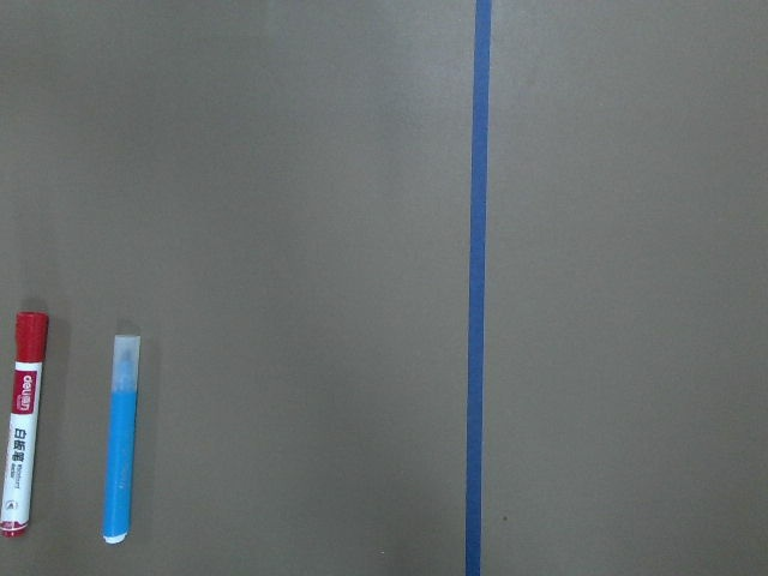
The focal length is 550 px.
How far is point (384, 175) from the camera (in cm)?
36.0
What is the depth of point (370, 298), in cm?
36.2
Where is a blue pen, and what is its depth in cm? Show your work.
Location: (126, 345)
Edge pixels: (115, 543), (126, 334)
Size in pixels = sqrt((126 - 115)**2 + (543 - 334)**2) = 209 px
True size ~ 13.3 cm
Distance = focal length * true size / size in pixels = 550 * 13.3 / 209 = 35.0 cm
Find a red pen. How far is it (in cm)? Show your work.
Location: (30, 323)
Edge pixels: (14, 536), (32, 312)
Size in pixels = sqrt((32 - 14)**2 + (536 - 312)**2) = 225 px
True size ~ 14.3 cm
Distance = focal length * true size / size in pixels = 550 * 14.3 / 225 = 35.0 cm
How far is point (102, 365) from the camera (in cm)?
36.2
